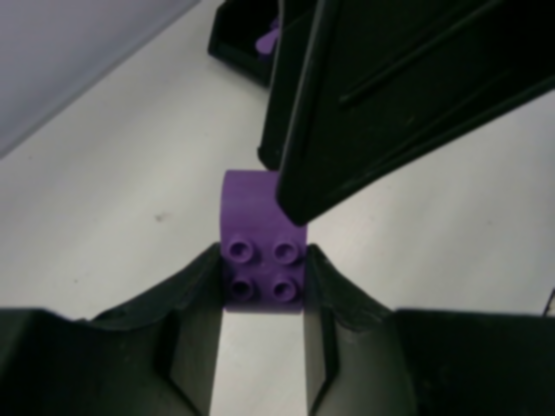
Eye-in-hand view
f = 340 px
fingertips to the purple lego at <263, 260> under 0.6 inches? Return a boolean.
false
